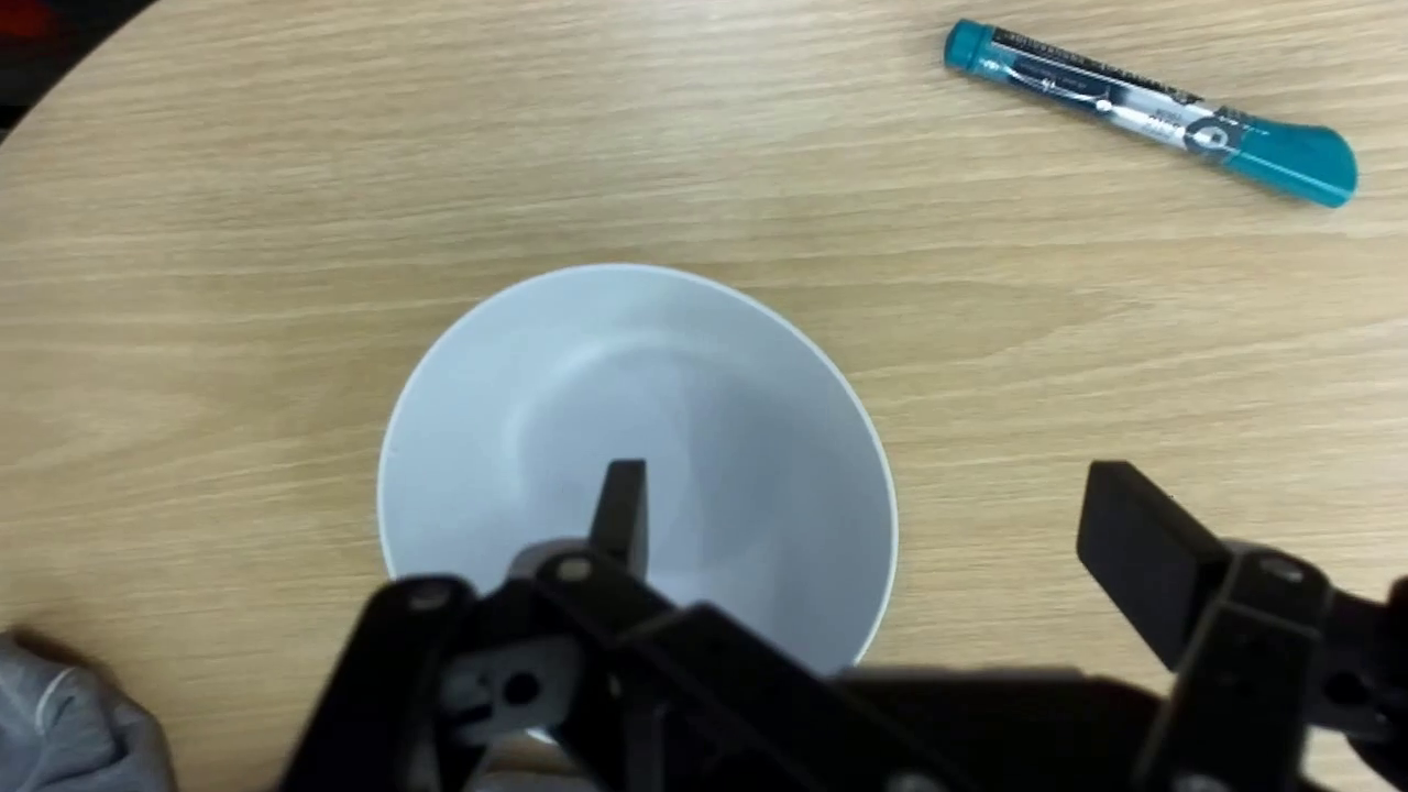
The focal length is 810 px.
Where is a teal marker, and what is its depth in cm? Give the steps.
Pixel: (1144, 110)
Endpoints: (943, 50), (1359, 178)
Apparent size = √((1359 - 943)² + (178 - 50)²) = 435 px
Actual size ≈ 13.9 cm
Distance from the camera = focal length · actual size / apparent size = 810 · 13.9 / 435 = 25.9 cm
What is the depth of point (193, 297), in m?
0.329
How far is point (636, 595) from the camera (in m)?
0.109
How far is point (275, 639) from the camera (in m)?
0.362
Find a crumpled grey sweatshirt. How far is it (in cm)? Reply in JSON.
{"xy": [77, 719], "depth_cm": 35.5}
